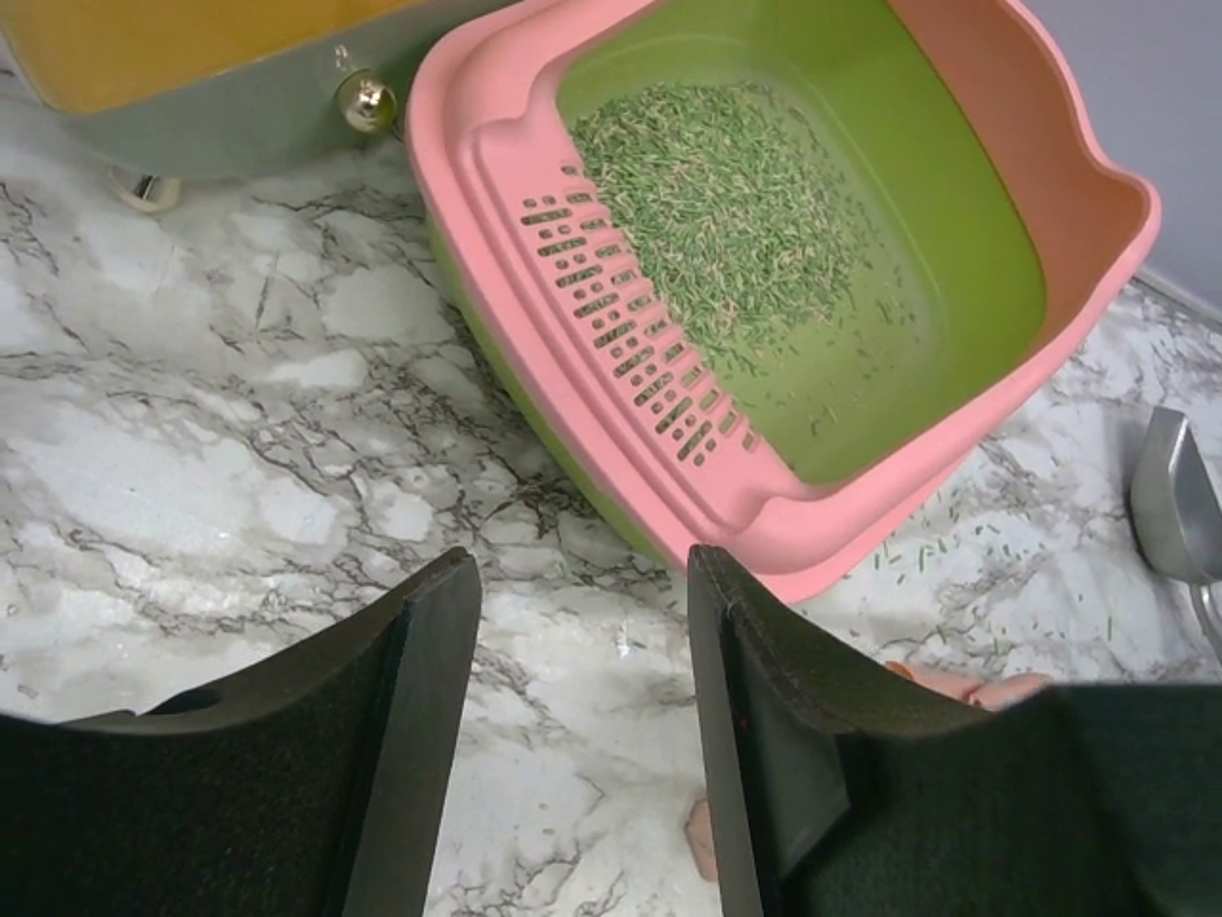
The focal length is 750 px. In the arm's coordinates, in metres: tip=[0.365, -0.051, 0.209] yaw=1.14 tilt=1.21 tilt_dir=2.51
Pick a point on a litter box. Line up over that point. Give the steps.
Litter box: at (944, 104)
Going straight down, the gripper lands at: (388, 631)
Error right in the image ≈ 0.296 m
Error up in the image ≈ 0.321 m
Image right, in the arm's axes = (cos(yaw), sin(yaw)) = (cos(1.14), sin(1.14)) = (0.418, 0.909)
Image up, in the arm's axes = (-sin(yaw), cos(yaw)) = (-0.909, 0.418)
Move = error right * image right + error up * image up = 0.296 * (0.418, 0.909) + 0.321 * (-0.909, 0.418) = (-0.168, 0.403) m
New position = tip + move = (0.365, -0.051) + (-0.168, 0.403) = (0.197, 0.352) m
Length of the move = sqrt((-0.168)^2 + 0.403^2) = 0.437 m
Already lined up (within 0.02 m)? 0.437 >= 0.02, so no
